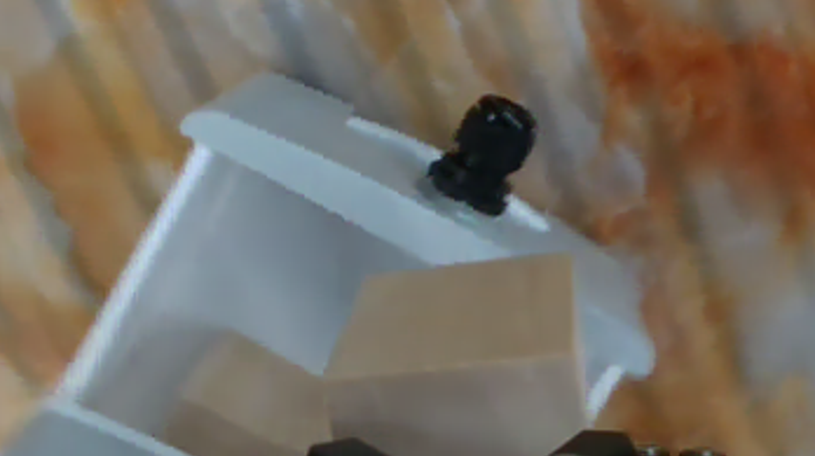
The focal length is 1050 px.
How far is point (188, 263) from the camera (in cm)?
42.6
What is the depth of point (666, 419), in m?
0.453
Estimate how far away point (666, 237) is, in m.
0.432
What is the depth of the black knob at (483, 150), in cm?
33.8
